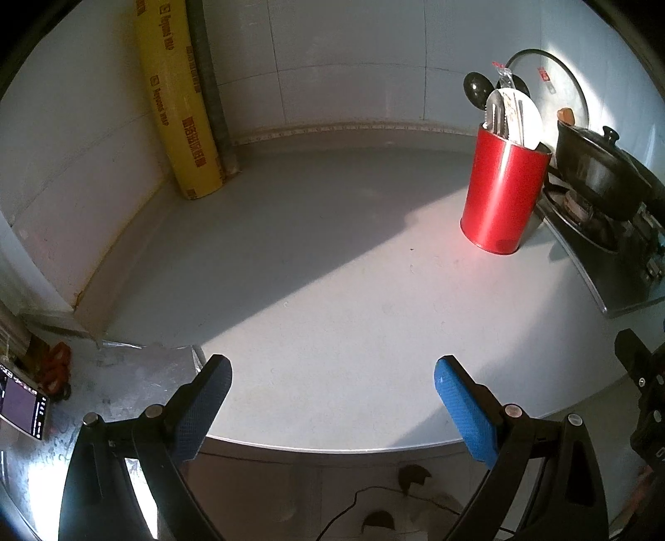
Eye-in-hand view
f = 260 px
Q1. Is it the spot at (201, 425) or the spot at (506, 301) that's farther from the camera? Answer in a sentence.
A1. The farther one is the spot at (506, 301).

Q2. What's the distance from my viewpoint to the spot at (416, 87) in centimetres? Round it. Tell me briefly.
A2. 38 cm or so.

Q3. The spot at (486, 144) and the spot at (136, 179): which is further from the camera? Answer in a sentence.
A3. The spot at (136, 179) is farther.

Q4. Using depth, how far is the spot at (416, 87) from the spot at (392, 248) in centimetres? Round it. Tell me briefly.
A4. ~39 cm

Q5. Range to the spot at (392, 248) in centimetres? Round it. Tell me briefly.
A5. Somewhere near 28 cm.

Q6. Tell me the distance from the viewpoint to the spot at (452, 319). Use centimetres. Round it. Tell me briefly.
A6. Estimated at 21 cm.

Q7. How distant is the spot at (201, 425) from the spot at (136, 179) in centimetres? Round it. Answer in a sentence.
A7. The distance is about 41 cm.

